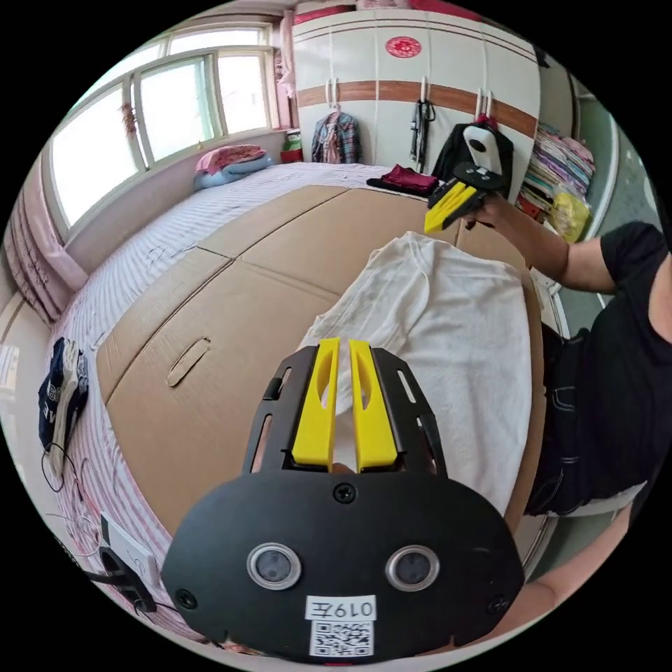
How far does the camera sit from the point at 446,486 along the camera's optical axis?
4.7cm

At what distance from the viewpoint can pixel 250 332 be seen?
0.41 m

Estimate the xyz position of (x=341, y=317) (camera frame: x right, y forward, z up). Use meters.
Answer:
(0.003, 0.404, 0.047)

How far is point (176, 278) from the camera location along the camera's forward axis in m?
0.57

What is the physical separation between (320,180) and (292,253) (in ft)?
3.68

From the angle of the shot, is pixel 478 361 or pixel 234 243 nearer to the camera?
pixel 478 361

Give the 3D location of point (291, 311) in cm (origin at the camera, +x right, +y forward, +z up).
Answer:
(-11.0, 43.8, 6.4)

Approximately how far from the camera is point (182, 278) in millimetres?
565

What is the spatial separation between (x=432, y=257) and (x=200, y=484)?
778mm

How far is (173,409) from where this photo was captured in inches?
12.39

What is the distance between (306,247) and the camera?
0.59 m

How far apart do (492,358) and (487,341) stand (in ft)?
0.13

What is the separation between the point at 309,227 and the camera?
67.3 cm

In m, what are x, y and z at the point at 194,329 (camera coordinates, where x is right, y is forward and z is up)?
(-0.378, 0.430, 0.028)

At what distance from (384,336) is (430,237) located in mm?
489

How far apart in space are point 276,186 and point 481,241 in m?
1.45

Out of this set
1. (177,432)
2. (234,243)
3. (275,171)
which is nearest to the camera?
(177,432)

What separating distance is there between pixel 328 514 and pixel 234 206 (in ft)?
5.00

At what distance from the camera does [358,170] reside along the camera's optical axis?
136.1cm

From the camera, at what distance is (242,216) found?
0.82m

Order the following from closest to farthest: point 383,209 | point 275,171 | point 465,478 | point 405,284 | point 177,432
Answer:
point 465,478 < point 177,432 < point 405,284 < point 383,209 < point 275,171

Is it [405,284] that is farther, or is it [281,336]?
[405,284]

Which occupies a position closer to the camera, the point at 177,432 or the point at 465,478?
the point at 465,478
